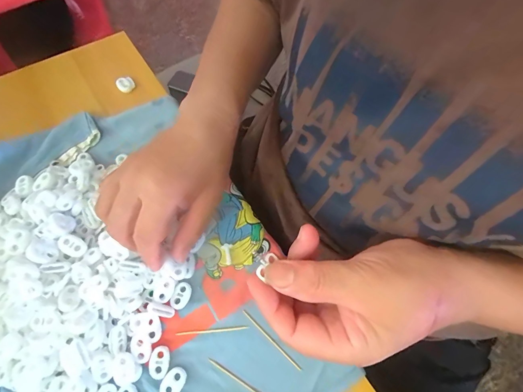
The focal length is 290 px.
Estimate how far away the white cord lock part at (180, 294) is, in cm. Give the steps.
Edge pixels: (187, 282), (174, 309)
Real size ~ 2.5 cm
Size in the image = sqrt((187 - 174)**2 + (309 - 282)**2) = 30 px
Distance from the camera = focal length * real size / size in the image = 290 * 2.5 / 30 = 24.2 cm
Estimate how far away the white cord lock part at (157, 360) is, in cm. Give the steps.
Edge pixels: (160, 345), (157, 380)
Real size ~ 2.7 cm
Size in the image = sqrt((160 - 157)**2 + (380 - 345)**2) = 35 px
Distance from the camera = focal length * real size / size in the image = 290 * 2.7 / 35 = 22.4 cm
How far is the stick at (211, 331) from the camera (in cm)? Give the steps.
Edge pixels: (175, 334), (248, 327)
Real size ~ 6.0 cm
Size in the image = sqrt((248 - 175)**2 + (334 - 327)**2) = 73 px
Distance from the camera = focal length * real size / size in the image = 290 * 6.0 / 73 = 23.8 cm
